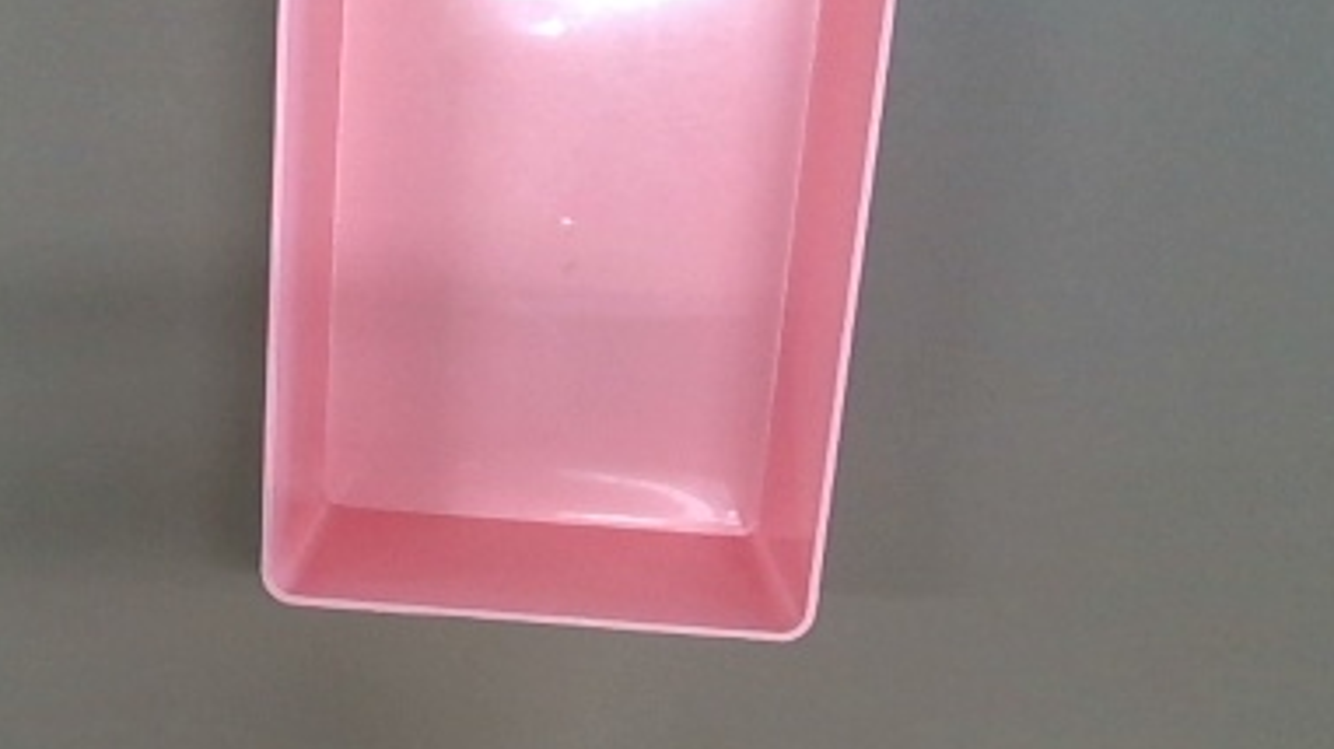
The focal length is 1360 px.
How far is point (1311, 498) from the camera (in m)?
0.669
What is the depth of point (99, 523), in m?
0.694
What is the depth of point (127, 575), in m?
0.701
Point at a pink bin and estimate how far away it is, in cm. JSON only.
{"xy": [299, 288], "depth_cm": 60.7}
